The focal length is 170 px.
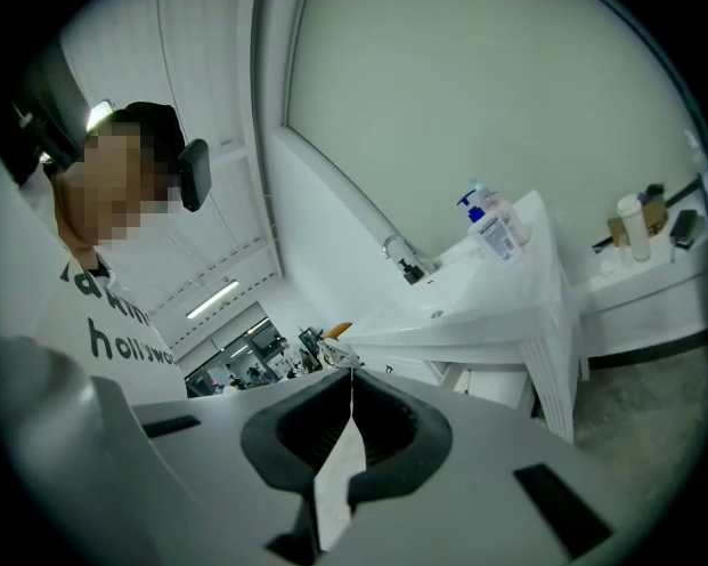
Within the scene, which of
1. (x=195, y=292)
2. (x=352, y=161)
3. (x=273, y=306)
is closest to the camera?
(x=352, y=161)

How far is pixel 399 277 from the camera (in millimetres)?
1063

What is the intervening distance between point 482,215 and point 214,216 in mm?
2739

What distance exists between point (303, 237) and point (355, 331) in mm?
1523

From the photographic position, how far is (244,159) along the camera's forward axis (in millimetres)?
1494

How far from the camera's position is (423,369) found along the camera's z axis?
48.4cm

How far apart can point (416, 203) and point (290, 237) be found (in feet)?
6.860

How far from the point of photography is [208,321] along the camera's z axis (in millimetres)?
3777

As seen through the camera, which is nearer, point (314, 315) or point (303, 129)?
point (303, 129)

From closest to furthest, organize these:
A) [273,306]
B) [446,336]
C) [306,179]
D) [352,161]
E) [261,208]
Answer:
1. [446,336]
2. [352,161]
3. [306,179]
4. [261,208]
5. [273,306]

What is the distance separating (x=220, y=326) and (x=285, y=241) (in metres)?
3.299

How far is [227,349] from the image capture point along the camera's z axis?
3.834 m

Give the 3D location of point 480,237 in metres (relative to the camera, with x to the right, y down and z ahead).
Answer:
(0.242, -0.087, 0.279)

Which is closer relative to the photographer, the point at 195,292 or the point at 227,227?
the point at 227,227

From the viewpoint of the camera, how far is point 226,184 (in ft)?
5.246

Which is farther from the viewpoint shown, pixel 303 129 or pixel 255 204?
pixel 255 204

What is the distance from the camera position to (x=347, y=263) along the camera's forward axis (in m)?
1.519

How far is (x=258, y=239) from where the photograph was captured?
9.640ft

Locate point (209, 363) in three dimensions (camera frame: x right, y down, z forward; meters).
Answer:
(-3.970, 2.194, 3.585)

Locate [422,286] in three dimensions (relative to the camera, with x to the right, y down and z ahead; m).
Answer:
(0.320, 0.018, 0.767)

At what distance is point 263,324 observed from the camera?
436.8cm

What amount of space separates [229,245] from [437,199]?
3085 mm

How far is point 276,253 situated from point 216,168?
2418 mm
